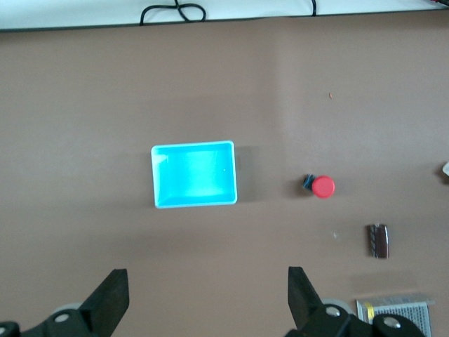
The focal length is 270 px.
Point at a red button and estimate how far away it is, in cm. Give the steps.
Location: (323, 185)
Edges: (315, 178), (331, 194)
Apparent size = √((331 − 315)² + (194 − 178)²) = 23 px
True size ≈ 3.8 cm
Depth = focal length × true size ÷ apparent size = 270 × 3.8 ÷ 23 = 44.6 cm
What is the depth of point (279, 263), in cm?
54.1
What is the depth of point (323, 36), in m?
0.53
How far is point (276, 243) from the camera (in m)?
0.54
